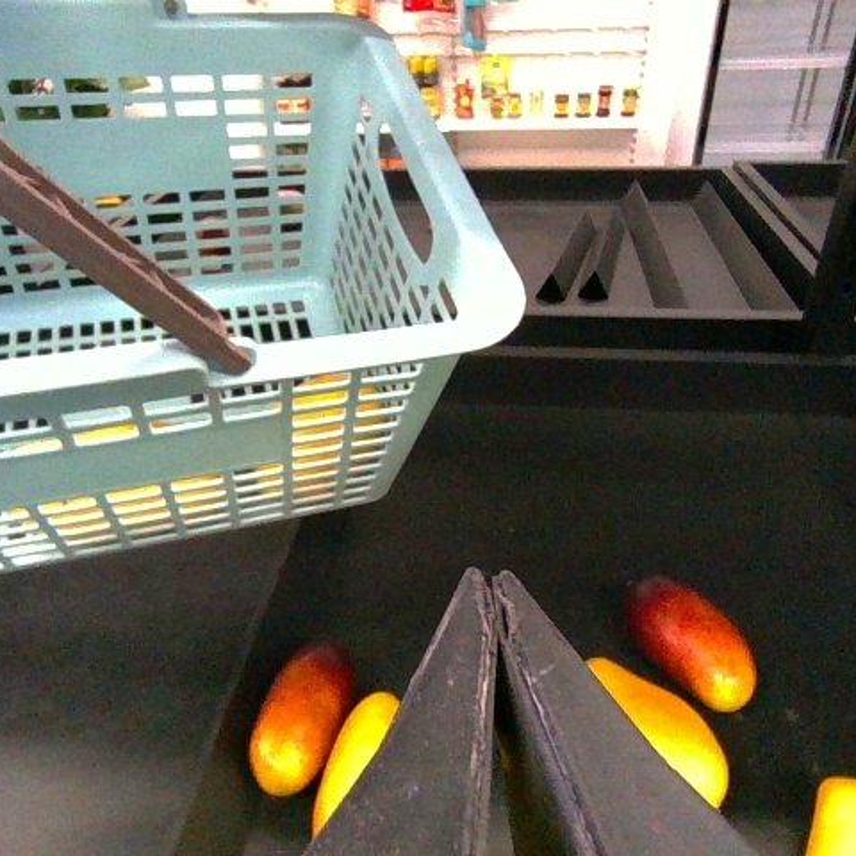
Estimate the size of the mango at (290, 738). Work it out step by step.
True size ≈ 11.4 cm
Endpoints: (265, 792), (336, 644)
Size in pixels = √((336 - 265)² + (792 - 644)²) = 164 px
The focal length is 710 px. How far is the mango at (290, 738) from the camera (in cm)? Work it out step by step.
Distance from the camera = focal length × true size / size in pixels = 710 × 11.4 / 164 = 49.4 cm
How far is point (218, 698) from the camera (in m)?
0.545
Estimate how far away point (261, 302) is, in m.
0.524
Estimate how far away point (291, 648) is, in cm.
56.3
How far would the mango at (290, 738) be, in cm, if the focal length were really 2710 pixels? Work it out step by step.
Distance from the camera = focal length × true size / size in pixels = 2710 × 11.4 / 164 = 188.4 cm
